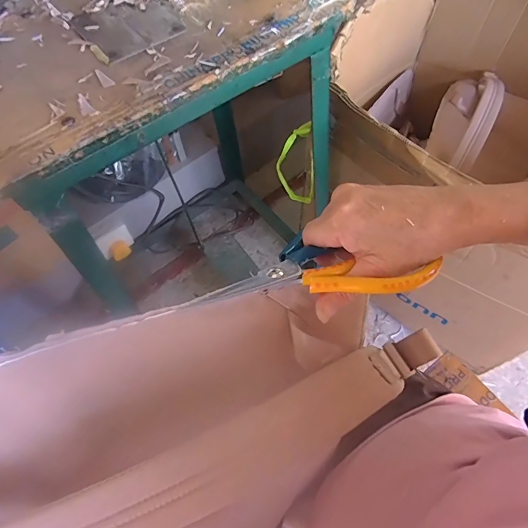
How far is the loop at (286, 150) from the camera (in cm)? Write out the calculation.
Opposite edges: (301, 124), (304, 204)
True span: about 17.1 cm
Span in pixels = sqrt((304 - 301)^2 + (204 - 124)^2) = 80 px
Focal length: about 400 px
Distance = focal length * true span / span in pixels = 400 * 17.1 / 80 = 85.5 cm
